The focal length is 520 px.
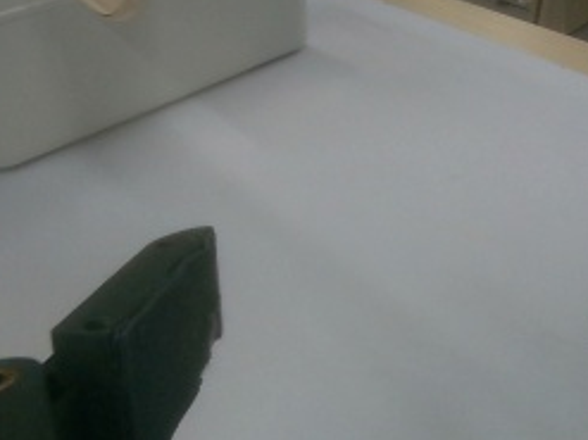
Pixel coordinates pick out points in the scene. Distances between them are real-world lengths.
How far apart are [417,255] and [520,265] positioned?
5.2 cm

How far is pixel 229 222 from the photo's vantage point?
0.996 ft

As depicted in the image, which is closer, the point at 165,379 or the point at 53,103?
the point at 165,379

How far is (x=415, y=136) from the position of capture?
13.42 inches

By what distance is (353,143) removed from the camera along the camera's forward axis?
34.3 cm

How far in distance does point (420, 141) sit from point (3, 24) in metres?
0.254

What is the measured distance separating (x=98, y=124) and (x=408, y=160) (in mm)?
215

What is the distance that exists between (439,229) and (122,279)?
0.222 meters

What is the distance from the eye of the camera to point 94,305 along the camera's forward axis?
7.3 cm

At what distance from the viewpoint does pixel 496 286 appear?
0.243m

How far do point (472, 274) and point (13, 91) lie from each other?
0.962ft

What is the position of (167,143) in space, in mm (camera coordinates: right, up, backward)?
(-84, 52, -368)

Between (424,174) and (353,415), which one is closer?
(353,415)

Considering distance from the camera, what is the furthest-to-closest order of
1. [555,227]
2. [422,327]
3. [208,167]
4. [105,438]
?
[208,167]
[555,227]
[422,327]
[105,438]

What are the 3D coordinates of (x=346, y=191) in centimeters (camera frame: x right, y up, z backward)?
(3.2, 1.7, -31.0)

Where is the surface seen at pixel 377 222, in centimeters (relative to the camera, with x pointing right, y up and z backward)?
(4.7, -0.1, -28.6)

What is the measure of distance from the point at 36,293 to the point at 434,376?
0.669ft

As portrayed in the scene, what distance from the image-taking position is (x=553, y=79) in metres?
0.375

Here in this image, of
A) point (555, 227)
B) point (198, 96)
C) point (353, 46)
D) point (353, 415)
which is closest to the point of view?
point (353, 415)

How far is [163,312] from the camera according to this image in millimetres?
77

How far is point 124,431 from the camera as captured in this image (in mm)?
69

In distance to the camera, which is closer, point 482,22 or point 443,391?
point 443,391

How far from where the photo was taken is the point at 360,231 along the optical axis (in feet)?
0.926
